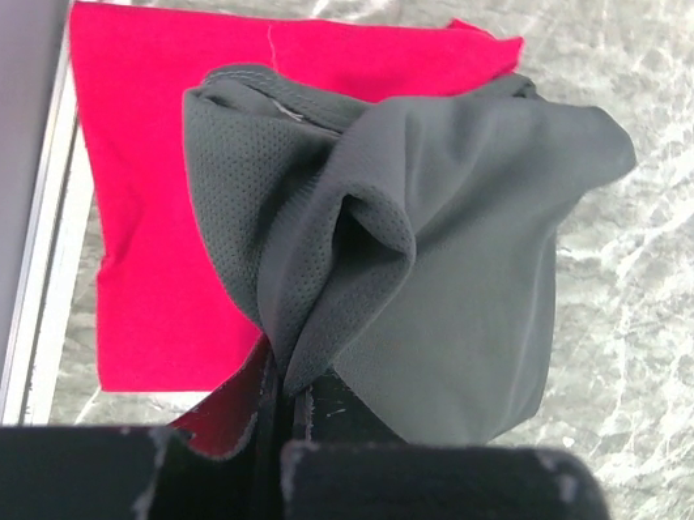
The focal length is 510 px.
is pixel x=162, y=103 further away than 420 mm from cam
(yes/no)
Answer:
No.
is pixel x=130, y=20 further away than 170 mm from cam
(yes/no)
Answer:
Yes.
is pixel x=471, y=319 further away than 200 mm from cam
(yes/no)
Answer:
Yes.
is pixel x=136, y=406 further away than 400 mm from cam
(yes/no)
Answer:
No.
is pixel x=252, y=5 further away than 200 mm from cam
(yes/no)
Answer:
Yes.
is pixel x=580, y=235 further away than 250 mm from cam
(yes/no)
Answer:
Yes.
